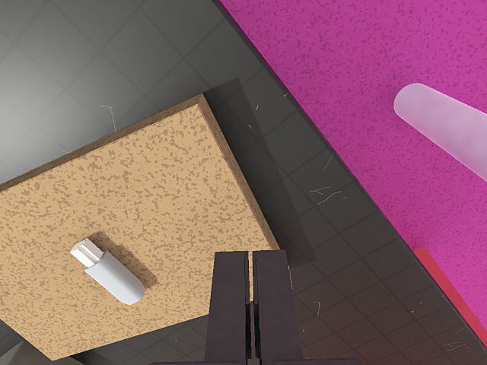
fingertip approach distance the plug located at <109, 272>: 8cm
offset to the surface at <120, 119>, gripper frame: 8cm to the left, then 1cm up, then 12cm forward
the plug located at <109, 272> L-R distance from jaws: 9cm to the left
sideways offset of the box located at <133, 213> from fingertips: 7cm to the left
